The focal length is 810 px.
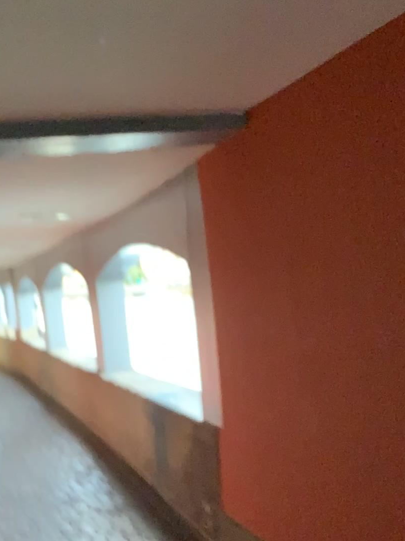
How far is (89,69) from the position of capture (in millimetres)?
2423

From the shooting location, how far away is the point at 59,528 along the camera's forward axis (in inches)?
185

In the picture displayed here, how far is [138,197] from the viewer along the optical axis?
15.0 ft

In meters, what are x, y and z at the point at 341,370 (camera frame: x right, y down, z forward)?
(0.48, 0.34, 2.80)

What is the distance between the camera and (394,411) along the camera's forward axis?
250 cm

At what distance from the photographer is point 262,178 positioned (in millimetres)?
3294

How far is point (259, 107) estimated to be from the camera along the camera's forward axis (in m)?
3.21

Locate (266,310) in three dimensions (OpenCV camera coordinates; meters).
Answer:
(0.26, 0.16, 3.37)

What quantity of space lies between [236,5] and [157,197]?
8.66ft

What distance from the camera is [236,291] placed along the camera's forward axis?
145 inches

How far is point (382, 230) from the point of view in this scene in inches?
97.9

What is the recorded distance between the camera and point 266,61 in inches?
102

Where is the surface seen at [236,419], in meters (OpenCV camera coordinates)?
(0.16, 0.70, 3.79)

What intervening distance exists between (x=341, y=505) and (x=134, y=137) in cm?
157
